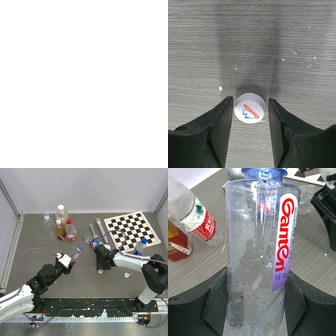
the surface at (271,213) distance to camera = 96 mm
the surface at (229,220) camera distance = 108 mm
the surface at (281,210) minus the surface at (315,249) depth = -227 mm
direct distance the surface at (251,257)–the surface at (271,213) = 33 mm
